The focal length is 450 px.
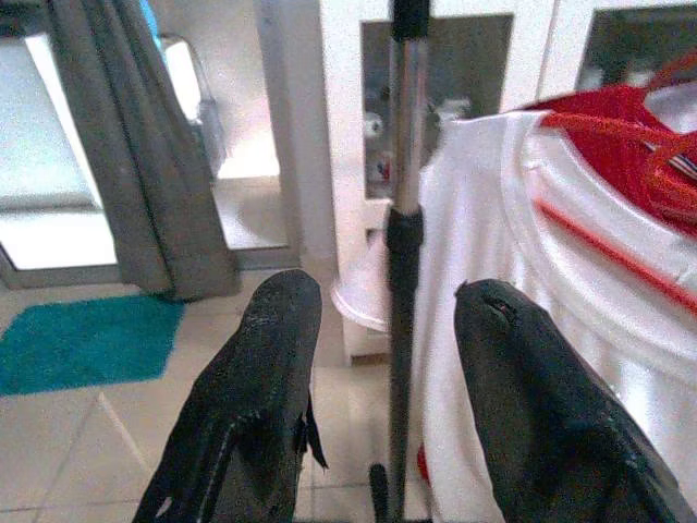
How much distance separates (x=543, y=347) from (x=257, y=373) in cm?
4.5

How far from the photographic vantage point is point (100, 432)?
3.174ft

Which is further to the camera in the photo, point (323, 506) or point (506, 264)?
point (323, 506)

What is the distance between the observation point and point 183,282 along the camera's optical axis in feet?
3.85

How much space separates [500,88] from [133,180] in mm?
791

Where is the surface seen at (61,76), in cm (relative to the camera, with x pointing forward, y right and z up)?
(88.2, -58.4, 37.3)

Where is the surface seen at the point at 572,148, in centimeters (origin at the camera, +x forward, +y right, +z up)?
(31.9, 15.8, 8.2)

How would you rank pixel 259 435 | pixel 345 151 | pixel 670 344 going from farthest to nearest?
pixel 345 151 → pixel 670 344 → pixel 259 435

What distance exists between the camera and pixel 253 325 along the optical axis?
7.7cm

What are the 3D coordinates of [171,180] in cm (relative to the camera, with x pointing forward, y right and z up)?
(99.3, -40.8, 18.5)

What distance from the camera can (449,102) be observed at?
2.682 ft

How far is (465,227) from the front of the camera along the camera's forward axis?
34.2 cm

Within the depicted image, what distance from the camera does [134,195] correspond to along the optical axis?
101.1 centimetres

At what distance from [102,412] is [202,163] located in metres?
0.61

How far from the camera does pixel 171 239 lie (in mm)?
1086

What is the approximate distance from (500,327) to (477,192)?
0.27 metres

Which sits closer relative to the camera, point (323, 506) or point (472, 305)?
point (472, 305)

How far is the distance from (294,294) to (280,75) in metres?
1.02

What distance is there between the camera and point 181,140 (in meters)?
0.96

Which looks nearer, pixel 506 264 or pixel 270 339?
pixel 270 339

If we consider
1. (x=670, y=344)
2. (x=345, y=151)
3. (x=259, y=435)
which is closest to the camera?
(x=259, y=435)

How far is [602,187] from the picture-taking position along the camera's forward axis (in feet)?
1.00

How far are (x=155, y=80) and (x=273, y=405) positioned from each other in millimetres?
987
